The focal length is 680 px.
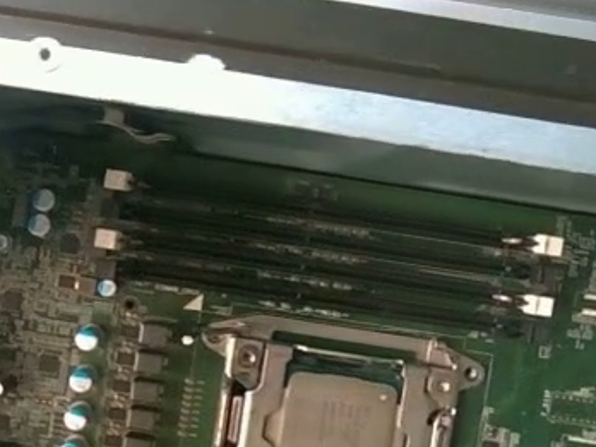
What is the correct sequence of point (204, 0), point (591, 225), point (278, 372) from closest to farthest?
point (204, 0) < point (278, 372) < point (591, 225)

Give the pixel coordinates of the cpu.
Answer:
(339, 437)

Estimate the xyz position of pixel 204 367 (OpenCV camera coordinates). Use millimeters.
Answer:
(-35, 53, 248)

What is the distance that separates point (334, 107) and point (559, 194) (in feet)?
0.569

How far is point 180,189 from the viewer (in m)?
0.247

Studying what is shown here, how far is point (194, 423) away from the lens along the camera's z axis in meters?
0.247

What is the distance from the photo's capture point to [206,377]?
248 millimetres

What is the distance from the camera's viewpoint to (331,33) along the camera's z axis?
0.099 metres

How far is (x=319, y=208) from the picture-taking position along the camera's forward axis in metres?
0.252

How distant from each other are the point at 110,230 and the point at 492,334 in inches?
5.69

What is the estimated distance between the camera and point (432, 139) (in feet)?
0.334

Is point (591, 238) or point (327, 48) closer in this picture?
point (327, 48)

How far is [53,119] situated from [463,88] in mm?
155

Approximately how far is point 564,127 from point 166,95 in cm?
5.8

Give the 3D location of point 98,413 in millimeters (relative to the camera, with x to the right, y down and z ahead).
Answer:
(-74, 71, 243)

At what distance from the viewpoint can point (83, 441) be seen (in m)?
0.241

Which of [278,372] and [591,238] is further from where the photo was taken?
[591,238]

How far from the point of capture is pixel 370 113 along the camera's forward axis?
3.96 inches
